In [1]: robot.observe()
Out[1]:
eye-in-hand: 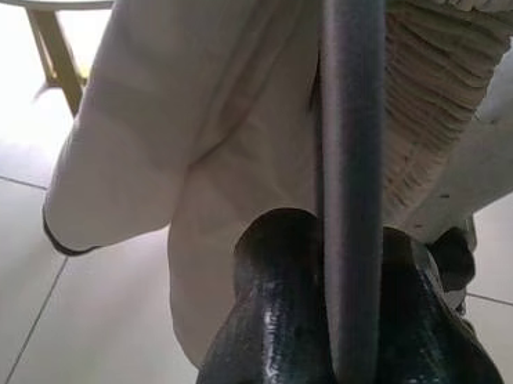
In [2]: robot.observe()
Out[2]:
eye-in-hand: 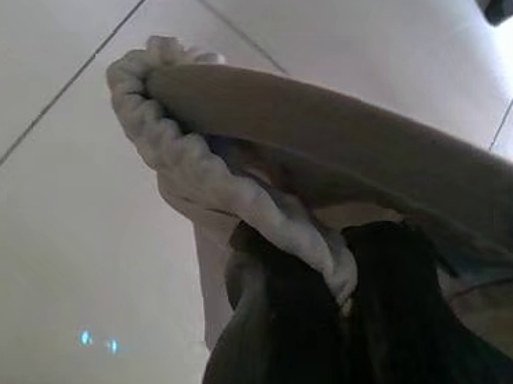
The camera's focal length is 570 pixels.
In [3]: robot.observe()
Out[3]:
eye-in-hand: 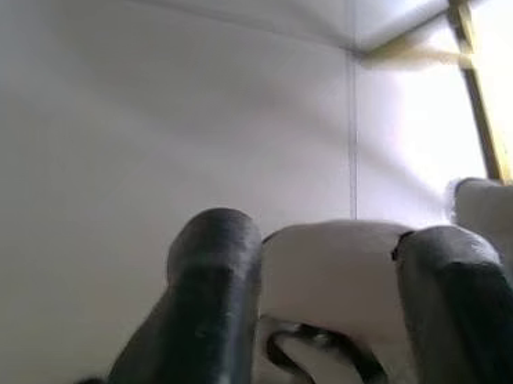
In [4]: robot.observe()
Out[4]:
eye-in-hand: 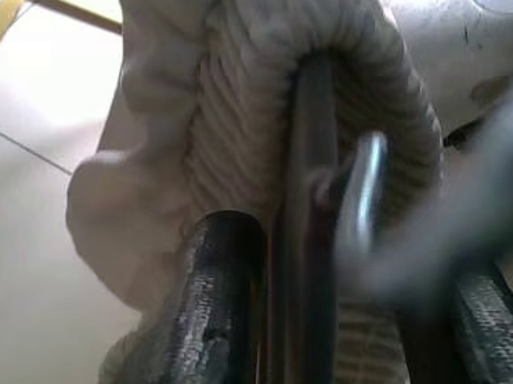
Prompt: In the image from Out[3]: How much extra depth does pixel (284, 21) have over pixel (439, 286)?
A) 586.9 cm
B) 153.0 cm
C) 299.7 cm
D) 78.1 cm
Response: D)

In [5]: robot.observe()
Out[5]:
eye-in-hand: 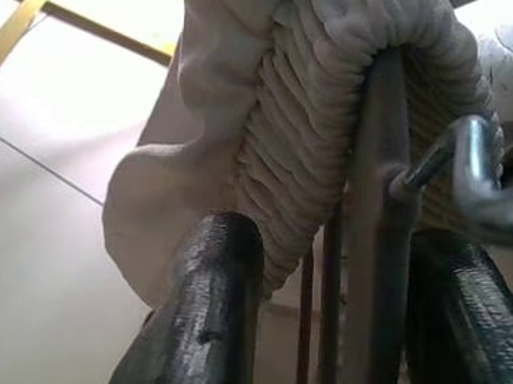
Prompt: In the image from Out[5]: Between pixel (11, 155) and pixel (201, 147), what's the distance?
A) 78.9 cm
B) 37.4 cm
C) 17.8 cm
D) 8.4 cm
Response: A)

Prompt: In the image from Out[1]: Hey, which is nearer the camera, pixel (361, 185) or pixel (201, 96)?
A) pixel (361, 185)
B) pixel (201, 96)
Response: A)

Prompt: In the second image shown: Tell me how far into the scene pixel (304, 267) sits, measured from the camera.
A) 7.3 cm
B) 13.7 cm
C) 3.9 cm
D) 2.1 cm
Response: A)

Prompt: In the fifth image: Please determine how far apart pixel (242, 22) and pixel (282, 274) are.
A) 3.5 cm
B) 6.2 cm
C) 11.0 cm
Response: B)

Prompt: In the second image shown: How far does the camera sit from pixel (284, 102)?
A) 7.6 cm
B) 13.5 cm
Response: A)

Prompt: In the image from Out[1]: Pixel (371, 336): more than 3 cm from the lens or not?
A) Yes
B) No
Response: A)

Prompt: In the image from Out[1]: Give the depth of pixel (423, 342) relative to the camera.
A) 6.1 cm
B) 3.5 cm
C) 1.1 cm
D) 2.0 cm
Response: A)

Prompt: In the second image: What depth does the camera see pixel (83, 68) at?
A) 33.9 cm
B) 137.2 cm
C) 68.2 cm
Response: C)

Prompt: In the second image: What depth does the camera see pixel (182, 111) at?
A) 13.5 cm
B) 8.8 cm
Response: B)

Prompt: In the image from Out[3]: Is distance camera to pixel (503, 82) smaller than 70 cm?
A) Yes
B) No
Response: B)

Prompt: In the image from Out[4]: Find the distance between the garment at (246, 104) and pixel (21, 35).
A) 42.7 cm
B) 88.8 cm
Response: B)

